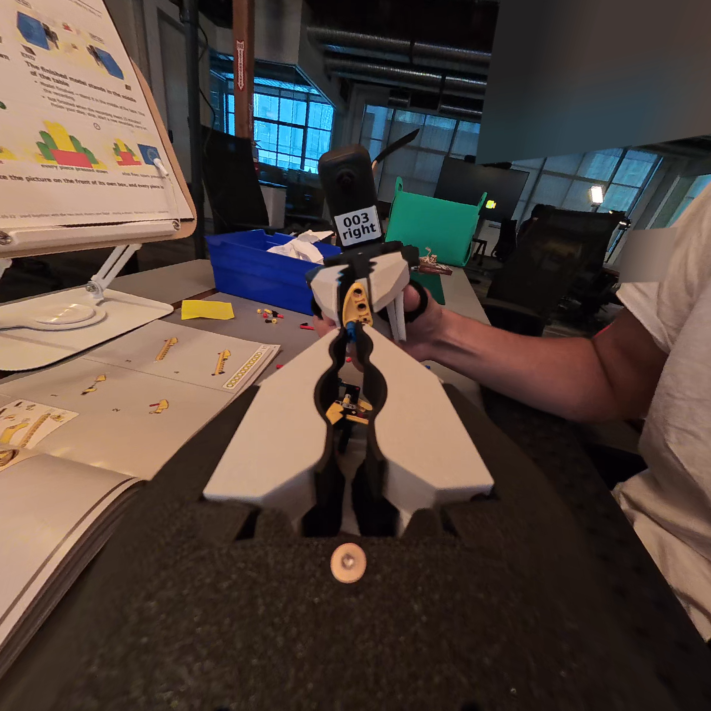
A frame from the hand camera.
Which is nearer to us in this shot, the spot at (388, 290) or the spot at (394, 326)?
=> spot at (388, 290)
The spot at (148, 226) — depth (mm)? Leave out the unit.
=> 369
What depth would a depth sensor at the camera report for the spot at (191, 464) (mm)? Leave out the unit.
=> 70
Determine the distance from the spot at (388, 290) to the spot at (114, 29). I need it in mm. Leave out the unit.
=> 533
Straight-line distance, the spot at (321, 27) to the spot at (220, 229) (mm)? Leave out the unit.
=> 5232
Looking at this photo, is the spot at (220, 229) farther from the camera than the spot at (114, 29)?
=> yes
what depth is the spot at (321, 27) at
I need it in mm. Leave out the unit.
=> 4325
